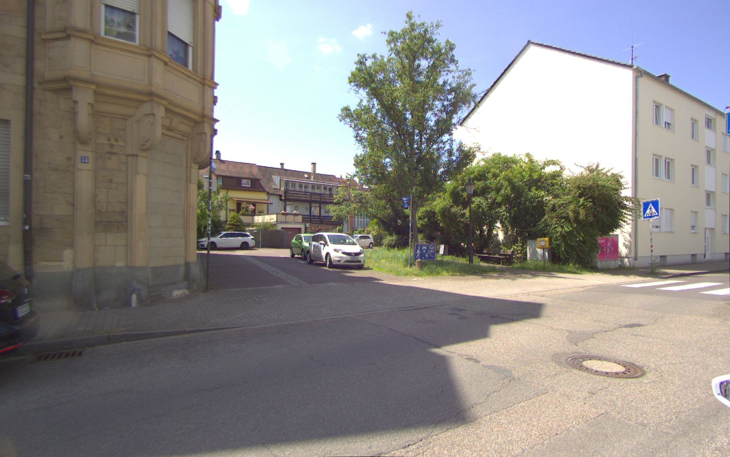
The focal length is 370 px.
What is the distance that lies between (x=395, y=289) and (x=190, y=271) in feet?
17.1

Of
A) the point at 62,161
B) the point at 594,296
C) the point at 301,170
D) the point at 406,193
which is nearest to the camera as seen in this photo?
the point at 62,161

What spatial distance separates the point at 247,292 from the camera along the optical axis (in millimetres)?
9055

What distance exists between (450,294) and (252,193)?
38507mm

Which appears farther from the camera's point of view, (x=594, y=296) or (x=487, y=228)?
(x=487, y=228)

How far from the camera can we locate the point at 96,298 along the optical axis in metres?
7.26

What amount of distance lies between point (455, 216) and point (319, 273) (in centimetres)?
1191

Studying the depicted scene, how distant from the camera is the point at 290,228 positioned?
38.9m

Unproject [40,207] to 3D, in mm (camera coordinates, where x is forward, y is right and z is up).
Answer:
(6874, -6012, 418)

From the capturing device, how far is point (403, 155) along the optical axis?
52.0 ft

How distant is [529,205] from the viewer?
1867 centimetres

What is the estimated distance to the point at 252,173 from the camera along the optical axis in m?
45.0

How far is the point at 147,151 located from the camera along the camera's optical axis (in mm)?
7924

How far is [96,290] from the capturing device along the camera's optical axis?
23.9ft

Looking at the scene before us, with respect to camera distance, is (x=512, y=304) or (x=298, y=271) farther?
(x=298, y=271)

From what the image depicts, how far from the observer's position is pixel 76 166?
707 cm

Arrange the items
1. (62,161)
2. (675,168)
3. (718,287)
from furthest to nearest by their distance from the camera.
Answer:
(675,168) > (718,287) > (62,161)

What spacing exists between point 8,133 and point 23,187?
924 mm

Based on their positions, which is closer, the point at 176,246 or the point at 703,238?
the point at 176,246

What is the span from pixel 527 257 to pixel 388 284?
10689mm

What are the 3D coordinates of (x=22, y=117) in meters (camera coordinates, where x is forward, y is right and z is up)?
(6.64, -6.13, 1.94)

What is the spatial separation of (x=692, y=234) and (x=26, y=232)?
103 ft

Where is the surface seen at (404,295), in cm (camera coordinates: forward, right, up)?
(947, 94, -155)
